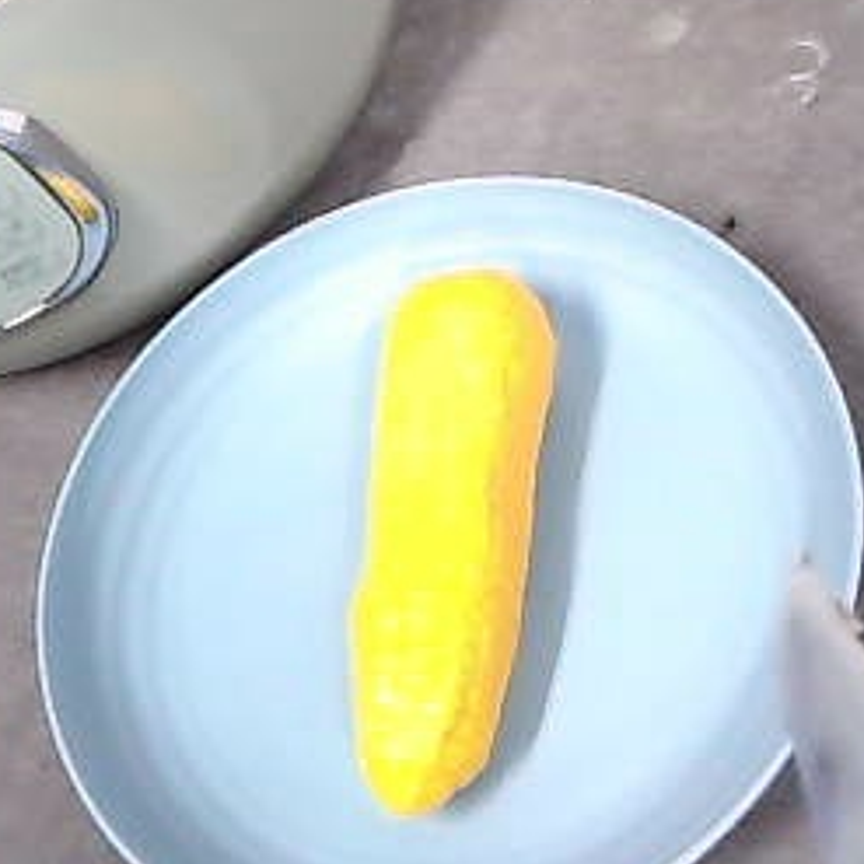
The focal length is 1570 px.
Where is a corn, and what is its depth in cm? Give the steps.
Location: (466, 365)
Opposite edges: (409, 814), (480, 270)
Size in pixels = √((480 - 409)² + (814 - 270)²) = 549 px
Real size ≈ 12.8 cm
Depth = focal length · real size / size in pixels = 1570 · 12.8 / 549 = 36.6 cm
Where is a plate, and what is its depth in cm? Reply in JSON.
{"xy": [701, 463], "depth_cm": 36.7}
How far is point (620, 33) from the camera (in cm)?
45.7
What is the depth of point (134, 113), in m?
0.39
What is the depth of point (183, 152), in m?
0.41
